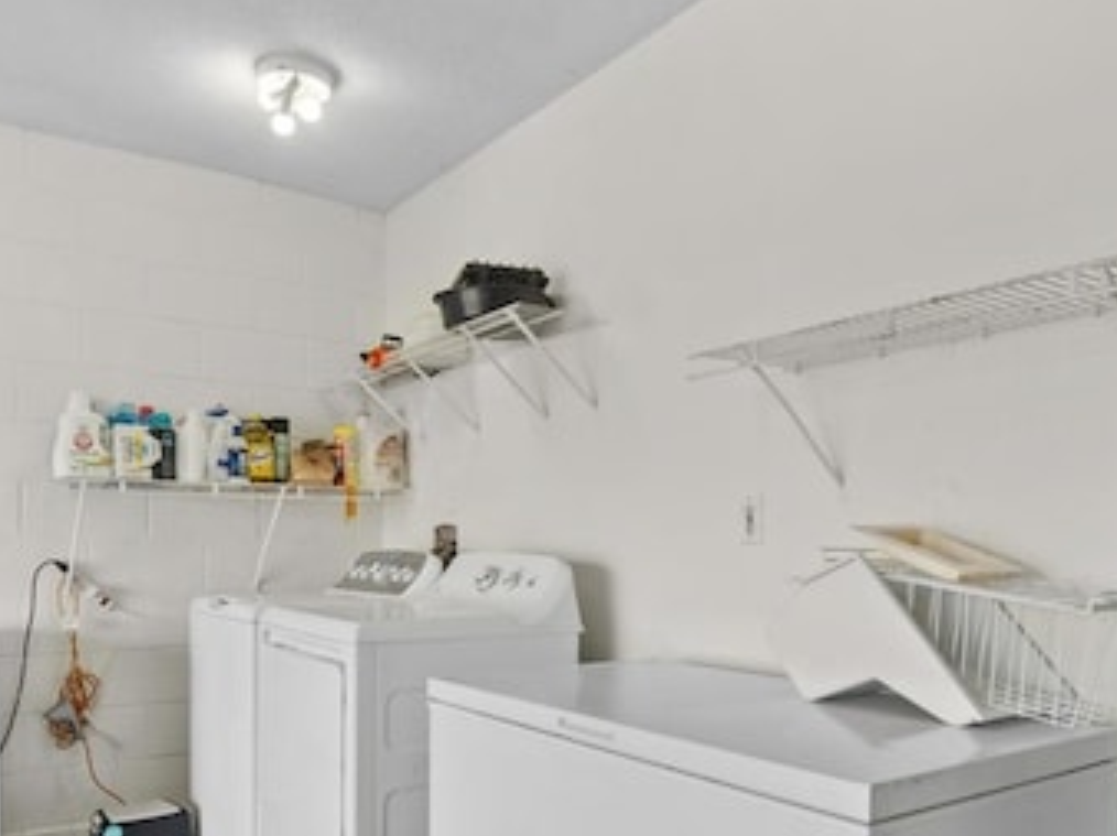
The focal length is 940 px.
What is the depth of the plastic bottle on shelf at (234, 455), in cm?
336.1
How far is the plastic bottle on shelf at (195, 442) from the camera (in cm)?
328.9
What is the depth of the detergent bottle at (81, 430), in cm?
306.2
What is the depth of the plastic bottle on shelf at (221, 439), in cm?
332.0
